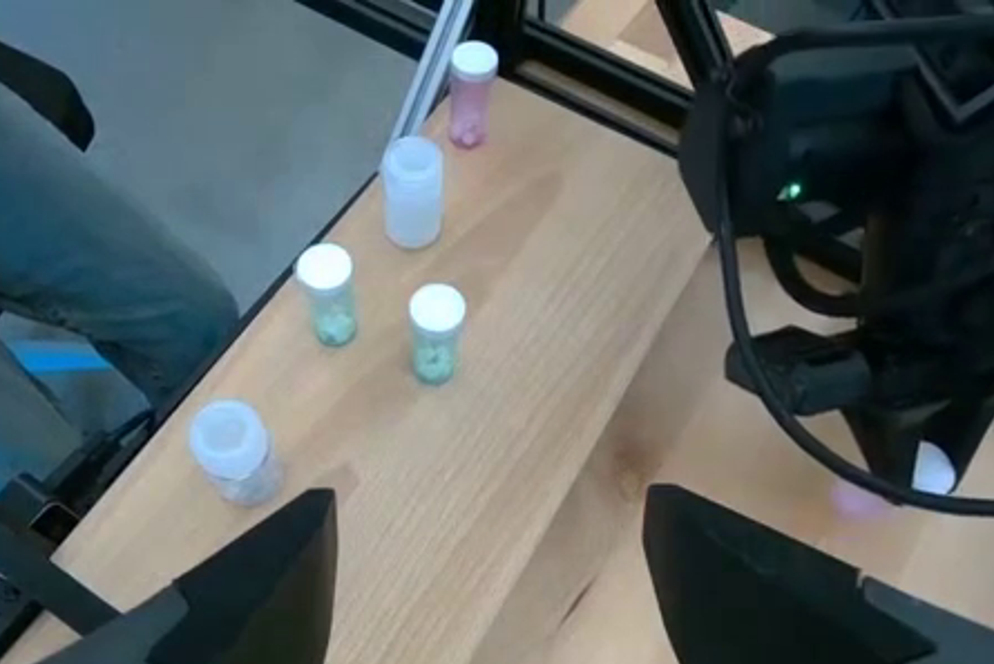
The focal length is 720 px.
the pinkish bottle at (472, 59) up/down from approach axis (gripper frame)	up by 3.7 inches
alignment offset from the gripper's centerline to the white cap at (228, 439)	left by 4.0 inches and down by 2.7 inches
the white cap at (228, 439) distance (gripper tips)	8.8 inches
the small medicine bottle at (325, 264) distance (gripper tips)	10.3 inches
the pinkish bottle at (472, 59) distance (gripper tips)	14.6 inches
